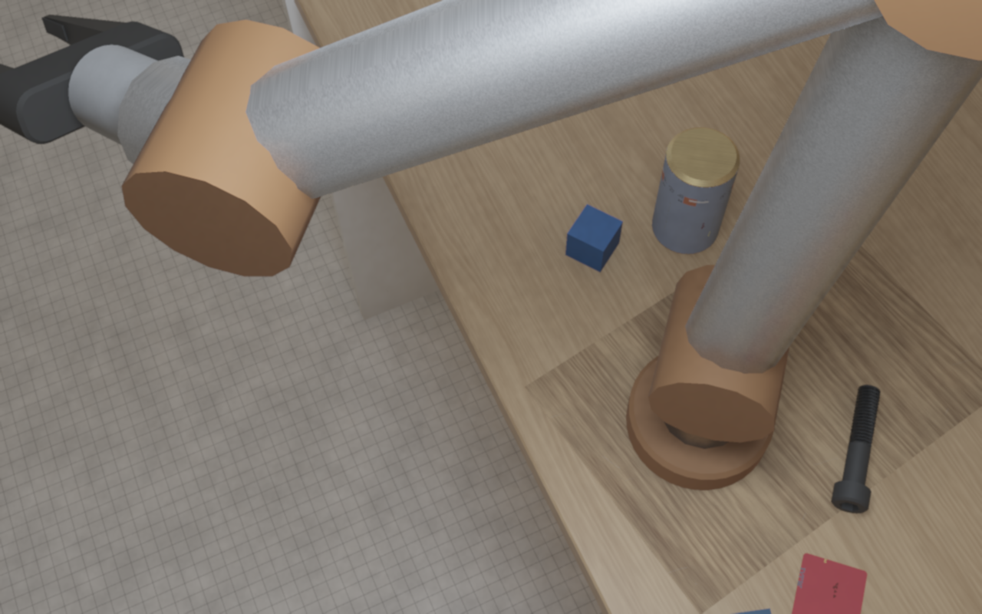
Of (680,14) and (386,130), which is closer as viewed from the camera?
(680,14)

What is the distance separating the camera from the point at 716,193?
98.4 centimetres

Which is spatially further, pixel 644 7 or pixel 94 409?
pixel 94 409

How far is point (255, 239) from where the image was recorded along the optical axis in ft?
1.93

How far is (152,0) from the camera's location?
2341 mm

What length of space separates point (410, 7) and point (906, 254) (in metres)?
0.59

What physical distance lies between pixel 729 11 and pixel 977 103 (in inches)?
31.69

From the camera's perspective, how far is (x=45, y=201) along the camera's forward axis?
209.7 cm

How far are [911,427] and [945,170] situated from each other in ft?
0.96

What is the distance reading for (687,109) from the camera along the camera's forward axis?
3.816ft

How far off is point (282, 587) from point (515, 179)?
2.987 feet

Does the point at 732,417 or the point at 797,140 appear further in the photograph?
the point at 732,417

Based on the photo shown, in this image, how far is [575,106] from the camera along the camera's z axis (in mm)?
527

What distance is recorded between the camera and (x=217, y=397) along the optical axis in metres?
1.90

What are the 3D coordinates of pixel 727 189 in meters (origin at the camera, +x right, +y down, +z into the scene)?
(0.213, -0.106, 0.991)

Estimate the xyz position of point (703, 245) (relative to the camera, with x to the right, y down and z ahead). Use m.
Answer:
(0.205, -0.060, 1.063)

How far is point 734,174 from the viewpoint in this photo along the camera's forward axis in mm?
979

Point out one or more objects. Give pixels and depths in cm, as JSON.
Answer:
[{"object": "bolt", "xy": [858, 454], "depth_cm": 94.9}, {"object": "can", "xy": [694, 189], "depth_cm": 97.9}]
